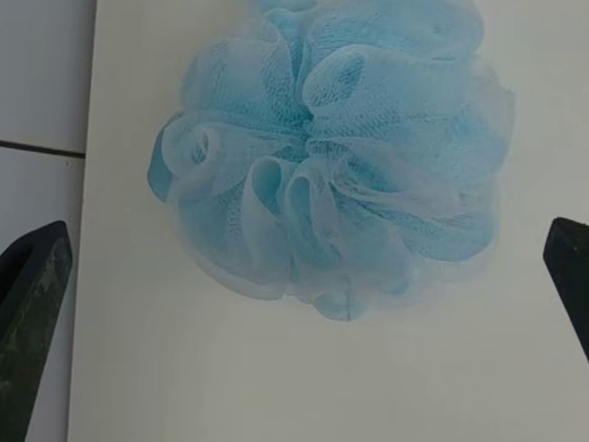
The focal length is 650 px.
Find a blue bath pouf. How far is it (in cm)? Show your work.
Position in the image: (330, 143)
Endpoints: (181, 230), (478, 54)
Span in the image = √((478 − 181)² + (230 − 54)²) = 345 px
Physical span ≈ 12.0 cm
Depth = focal length × physical span ÷ span in the image = 650 × 12.0 ÷ 345 = 22.6 cm
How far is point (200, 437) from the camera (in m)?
0.353
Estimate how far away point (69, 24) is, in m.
0.354
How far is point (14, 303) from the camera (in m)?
0.098
